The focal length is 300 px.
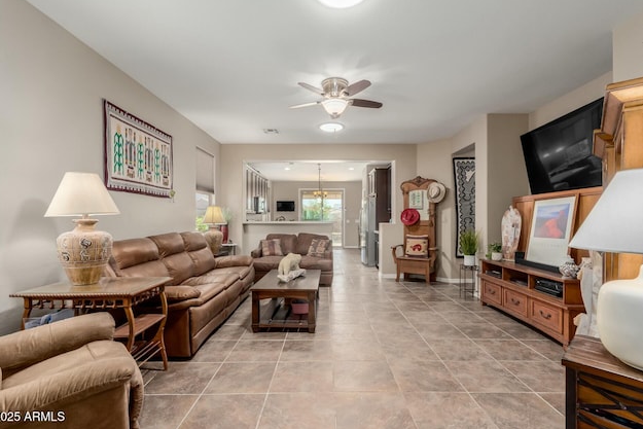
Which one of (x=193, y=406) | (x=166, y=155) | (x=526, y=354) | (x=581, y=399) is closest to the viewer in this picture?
(x=581, y=399)

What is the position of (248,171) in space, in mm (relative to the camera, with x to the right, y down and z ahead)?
(-1712, -1010, 6992)

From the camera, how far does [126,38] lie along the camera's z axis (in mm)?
2441

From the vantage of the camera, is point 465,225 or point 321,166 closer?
point 465,225

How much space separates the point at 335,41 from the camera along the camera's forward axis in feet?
8.06

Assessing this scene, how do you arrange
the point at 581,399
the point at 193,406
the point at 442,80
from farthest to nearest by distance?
the point at 442,80, the point at 193,406, the point at 581,399

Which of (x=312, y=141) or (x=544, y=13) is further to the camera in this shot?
(x=312, y=141)

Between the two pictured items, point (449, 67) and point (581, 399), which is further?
point (449, 67)

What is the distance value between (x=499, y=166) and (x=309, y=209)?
8130 millimetres

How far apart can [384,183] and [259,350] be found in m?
5.29

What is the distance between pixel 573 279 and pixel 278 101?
3.64 m

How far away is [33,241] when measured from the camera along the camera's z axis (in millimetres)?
2077

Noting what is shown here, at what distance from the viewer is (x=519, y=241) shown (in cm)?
385

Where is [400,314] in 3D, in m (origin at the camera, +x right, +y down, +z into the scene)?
(1.00, 1.26, 3.76)

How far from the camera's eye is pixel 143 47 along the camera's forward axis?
2576mm

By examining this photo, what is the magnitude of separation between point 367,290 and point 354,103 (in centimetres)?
307

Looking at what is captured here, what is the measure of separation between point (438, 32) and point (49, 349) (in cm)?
321

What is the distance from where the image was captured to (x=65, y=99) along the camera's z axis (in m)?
2.34

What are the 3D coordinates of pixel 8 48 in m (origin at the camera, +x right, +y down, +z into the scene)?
(-1.99, -1.06, 1.91)

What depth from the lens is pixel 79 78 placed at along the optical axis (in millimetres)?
2477

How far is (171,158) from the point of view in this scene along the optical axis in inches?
158

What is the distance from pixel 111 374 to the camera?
3.69 feet

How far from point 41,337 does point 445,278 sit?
5614 millimetres
